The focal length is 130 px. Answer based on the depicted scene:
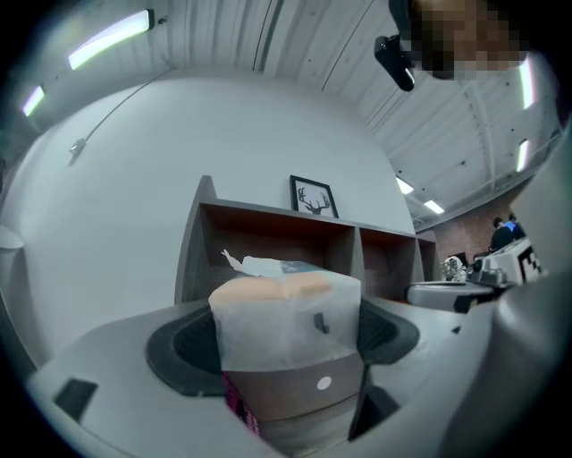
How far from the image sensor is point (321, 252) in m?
0.377

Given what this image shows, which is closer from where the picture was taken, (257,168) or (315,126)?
(257,168)

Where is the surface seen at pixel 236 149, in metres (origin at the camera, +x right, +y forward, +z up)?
(-0.177, 0.420, 0.278)

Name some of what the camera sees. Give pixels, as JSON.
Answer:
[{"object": "pack", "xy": [286, 312]}]

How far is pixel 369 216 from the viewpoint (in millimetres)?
506

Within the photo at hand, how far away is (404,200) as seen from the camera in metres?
0.683

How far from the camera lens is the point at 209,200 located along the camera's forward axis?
19.5 centimetres

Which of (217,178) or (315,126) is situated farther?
(315,126)

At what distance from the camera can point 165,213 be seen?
28.7 cm

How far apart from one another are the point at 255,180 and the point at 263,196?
63 mm

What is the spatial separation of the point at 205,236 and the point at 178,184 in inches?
9.09

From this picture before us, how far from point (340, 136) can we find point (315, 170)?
42.2cm

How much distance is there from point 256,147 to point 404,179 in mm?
3131

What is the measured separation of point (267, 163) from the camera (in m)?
0.436

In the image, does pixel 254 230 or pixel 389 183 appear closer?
pixel 254 230

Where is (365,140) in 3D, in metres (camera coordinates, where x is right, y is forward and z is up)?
(0.569, 0.795, 0.637)

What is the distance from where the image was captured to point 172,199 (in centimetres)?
30.3

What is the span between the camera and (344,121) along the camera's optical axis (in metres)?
0.817
